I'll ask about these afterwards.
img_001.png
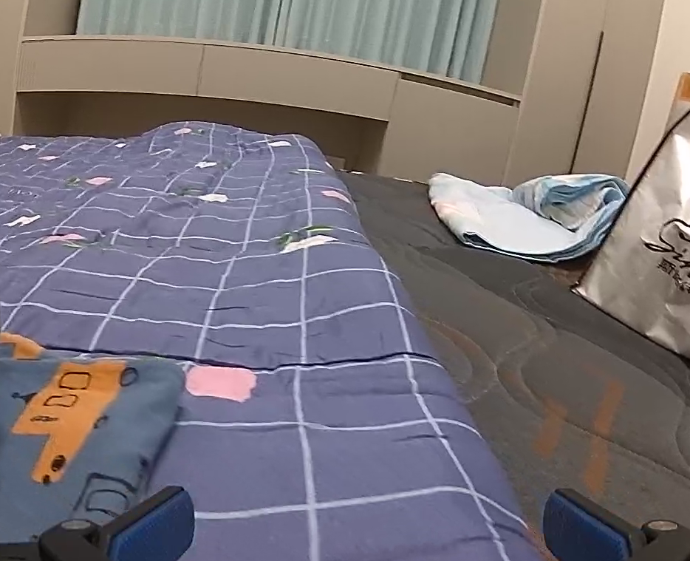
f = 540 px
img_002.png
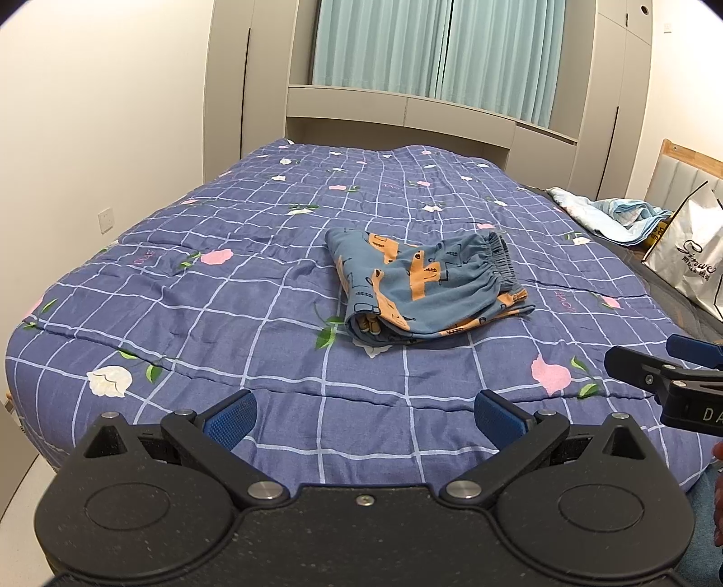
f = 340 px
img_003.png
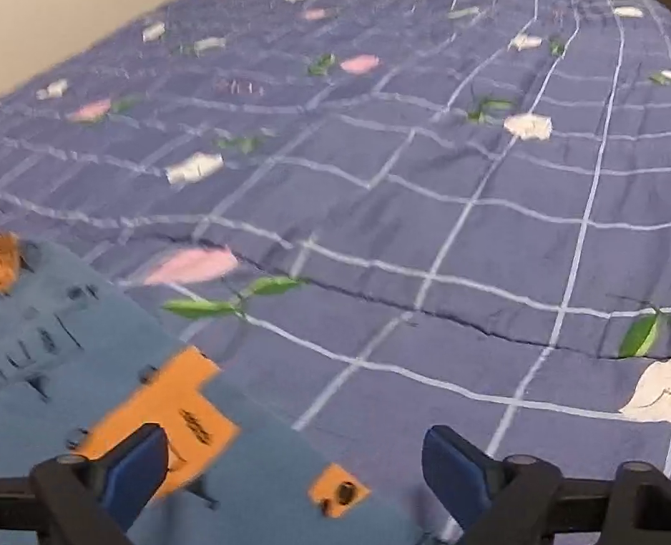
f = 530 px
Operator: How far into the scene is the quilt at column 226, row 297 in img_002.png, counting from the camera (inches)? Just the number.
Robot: 13.1
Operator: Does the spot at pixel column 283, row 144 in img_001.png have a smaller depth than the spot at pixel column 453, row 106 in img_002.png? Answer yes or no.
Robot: yes
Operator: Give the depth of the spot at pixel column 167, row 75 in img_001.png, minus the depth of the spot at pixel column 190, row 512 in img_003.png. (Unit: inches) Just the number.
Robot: 61.1
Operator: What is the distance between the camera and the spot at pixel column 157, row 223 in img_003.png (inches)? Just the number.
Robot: 12.3
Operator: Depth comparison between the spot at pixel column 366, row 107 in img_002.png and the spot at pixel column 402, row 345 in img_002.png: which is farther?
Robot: spot at pixel column 366, row 107 in img_002.png
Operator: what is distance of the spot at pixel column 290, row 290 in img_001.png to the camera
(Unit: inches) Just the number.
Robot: 16.5
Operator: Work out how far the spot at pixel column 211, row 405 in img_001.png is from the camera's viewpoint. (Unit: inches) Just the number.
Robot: 10.6
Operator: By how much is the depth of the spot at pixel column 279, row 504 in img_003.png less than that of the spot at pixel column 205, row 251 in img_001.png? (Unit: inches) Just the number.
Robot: 13.2
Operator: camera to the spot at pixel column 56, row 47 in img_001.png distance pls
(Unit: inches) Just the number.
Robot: 63.6
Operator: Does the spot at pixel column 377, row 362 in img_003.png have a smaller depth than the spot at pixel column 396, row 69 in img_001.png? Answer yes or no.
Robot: yes
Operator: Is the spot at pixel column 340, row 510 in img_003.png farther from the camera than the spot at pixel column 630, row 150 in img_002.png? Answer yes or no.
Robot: no
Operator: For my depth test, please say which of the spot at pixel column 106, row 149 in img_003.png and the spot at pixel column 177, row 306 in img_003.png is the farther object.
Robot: spot at pixel column 106, row 149 in img_003.png
